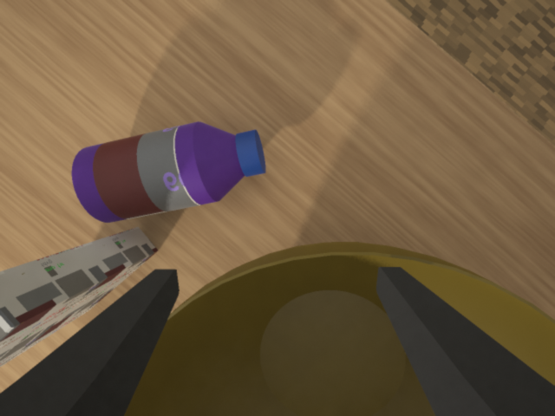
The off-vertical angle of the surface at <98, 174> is 81 deg.
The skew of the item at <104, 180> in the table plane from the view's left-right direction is 11 deg.
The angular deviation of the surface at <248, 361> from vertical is 47 deg.
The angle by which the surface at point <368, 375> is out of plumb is 90 deg.
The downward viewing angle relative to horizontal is 81 deg.
